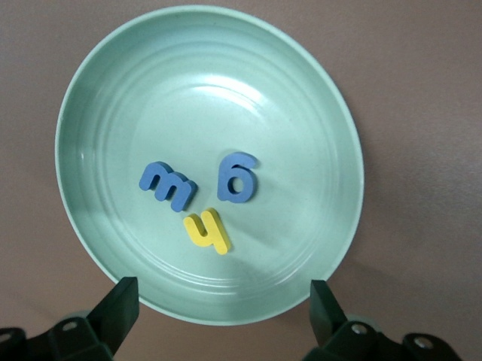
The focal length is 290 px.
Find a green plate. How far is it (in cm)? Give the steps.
Location: (190, 86)
Edges: (136, 19), (282, 312)
Size in pixels = √((282 − 136)² + (312 − 19)²) = 327 px
Real size ≈ 19.4 cm
Depth = focal length × real size ÷ size in pixels = 290 × 19.4 ÷ 327 = 17.2 cm
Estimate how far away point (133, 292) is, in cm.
14.4
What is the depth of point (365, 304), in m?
0.201
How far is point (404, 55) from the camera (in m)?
0.160
